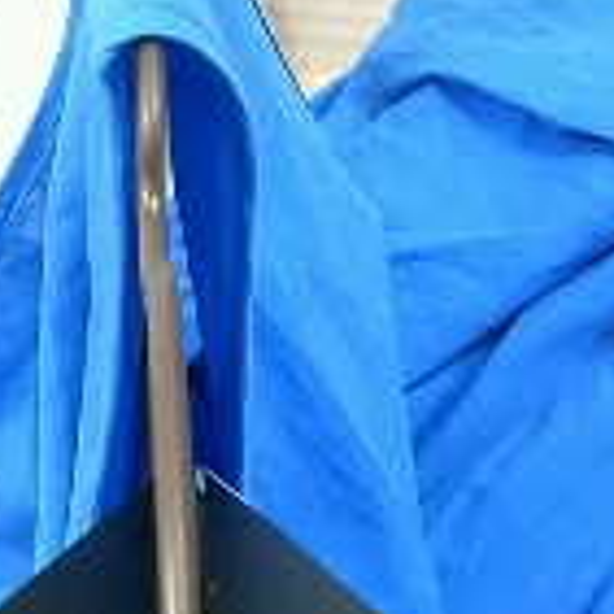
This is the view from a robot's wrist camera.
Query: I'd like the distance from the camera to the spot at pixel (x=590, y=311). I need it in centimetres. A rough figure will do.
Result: The spot at pixel (x=590, y=311) is at a depth of 41 cm.
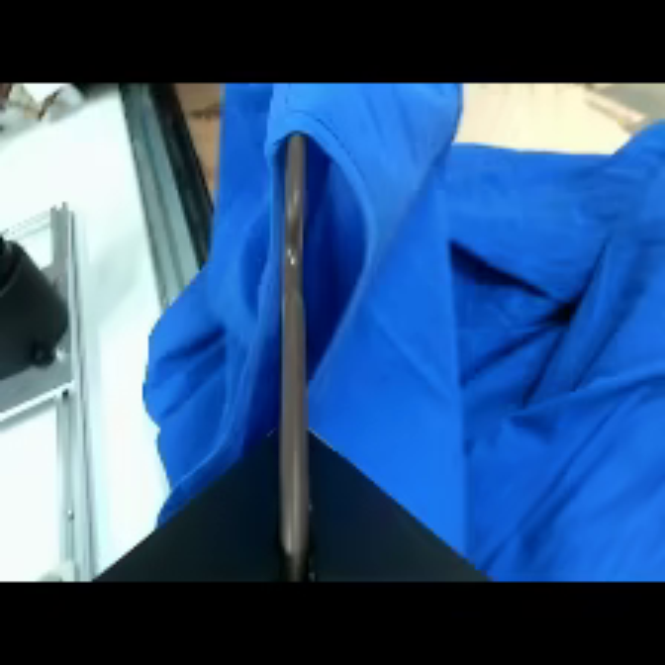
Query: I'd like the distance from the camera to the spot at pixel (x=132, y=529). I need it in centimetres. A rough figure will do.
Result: The spot at pixel (x=132, y=529) is at a depth of 49 cm.
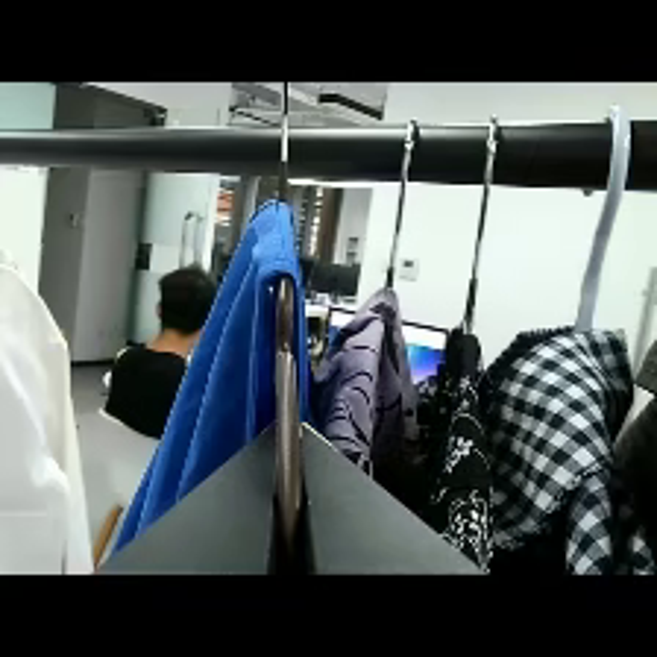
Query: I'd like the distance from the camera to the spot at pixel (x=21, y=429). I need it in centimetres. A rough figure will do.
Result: The spot at pixel (x=21, y=429) is at a depth of 80 cm.
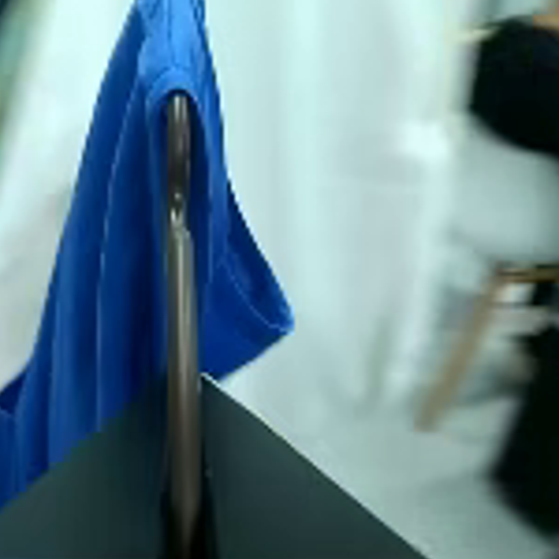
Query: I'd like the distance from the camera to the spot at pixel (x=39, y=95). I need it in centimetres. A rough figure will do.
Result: The spot at pixel (x=39, y=95) is at a depth of 73 cm.
